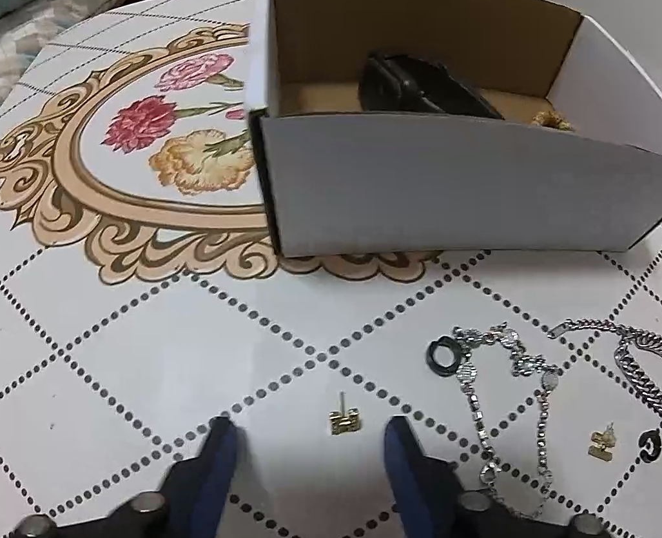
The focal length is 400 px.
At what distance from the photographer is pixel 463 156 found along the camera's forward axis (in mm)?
107

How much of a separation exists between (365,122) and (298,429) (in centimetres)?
9.6

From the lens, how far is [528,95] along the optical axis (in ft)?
0.700

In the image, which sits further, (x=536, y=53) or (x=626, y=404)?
(x=536, y=53)

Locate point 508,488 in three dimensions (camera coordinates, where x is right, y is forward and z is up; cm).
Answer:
(6.4, 11.3, -7.4)

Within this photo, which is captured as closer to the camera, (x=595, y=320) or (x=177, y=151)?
(x=595, y=320)

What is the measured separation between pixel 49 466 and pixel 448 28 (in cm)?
27.3

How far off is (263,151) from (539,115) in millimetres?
173

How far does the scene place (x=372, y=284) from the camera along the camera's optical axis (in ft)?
0.486

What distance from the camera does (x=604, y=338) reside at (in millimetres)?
141

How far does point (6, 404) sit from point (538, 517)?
0.711 ft

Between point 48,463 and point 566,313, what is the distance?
219 millimetres

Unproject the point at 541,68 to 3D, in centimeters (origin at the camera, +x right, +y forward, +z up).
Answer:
(12.8, 19.5, 12.6)

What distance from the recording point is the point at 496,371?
0.438 feet

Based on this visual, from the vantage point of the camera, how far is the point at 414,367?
0.438ft

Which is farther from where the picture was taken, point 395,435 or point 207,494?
point 395,435

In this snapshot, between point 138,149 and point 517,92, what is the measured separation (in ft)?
0.732

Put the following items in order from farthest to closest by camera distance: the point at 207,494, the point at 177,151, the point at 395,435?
1. the point at 177,151
2. the point at 395,435
3. the point at 207,494

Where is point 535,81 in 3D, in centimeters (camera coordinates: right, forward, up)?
(12.7, 20.4, 12.1)

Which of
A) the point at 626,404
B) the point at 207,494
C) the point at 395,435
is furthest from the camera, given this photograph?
the point at 626,404

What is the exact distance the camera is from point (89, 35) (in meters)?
0.262

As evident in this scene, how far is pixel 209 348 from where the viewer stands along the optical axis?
134 mm

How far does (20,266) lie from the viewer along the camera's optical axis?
0.149 m
